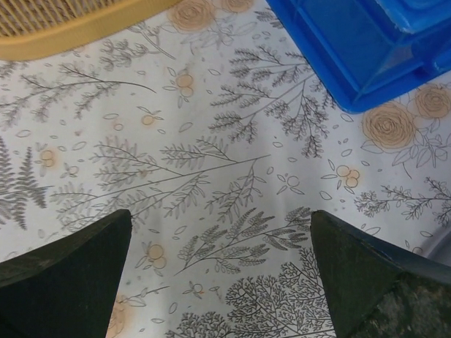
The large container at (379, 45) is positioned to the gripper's right.
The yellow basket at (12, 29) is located 22.5 cm from the end effector's fingertips.
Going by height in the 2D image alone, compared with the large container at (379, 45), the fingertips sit lower.
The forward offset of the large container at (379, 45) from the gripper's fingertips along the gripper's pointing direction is 9.5 cm.
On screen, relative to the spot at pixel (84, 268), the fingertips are higher.
